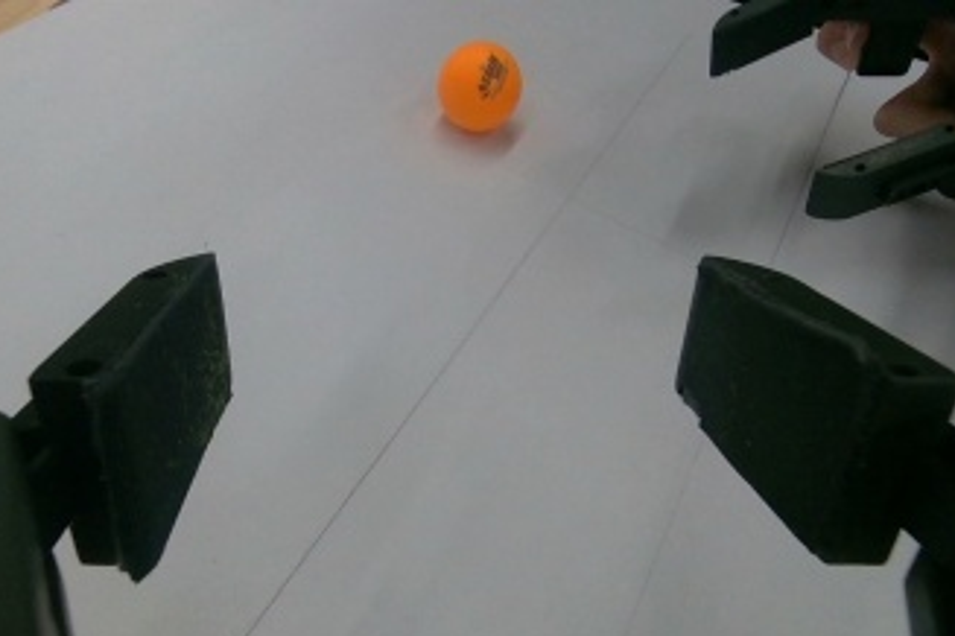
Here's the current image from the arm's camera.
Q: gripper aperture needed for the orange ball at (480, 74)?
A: 3.8 centimeters
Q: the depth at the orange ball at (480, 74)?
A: 28.6 centimeters
